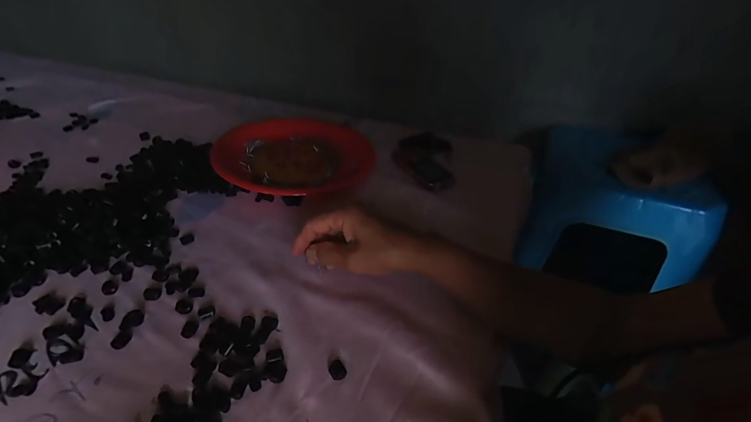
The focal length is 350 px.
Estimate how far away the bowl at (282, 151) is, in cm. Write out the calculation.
Edge pixels: (210, 157), (375, 157)
Physical size ≈ 28.6 cm
Size in the image = 375 - 210 = 165 px
Distance from the camera = focal length * physical size / size in the image = 350 * 28.6 / 165 = 60.7 cm
